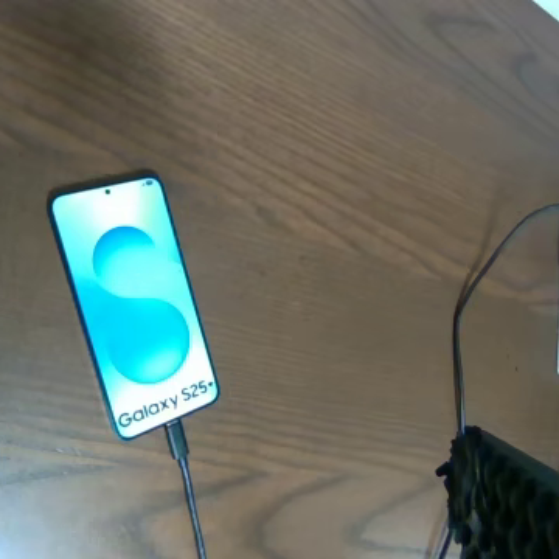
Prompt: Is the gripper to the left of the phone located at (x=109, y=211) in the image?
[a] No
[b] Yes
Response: a

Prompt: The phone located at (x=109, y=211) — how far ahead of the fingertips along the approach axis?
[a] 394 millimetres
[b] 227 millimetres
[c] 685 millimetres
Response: b

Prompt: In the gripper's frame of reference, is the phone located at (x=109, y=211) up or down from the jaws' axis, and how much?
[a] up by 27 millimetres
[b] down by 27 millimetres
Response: b

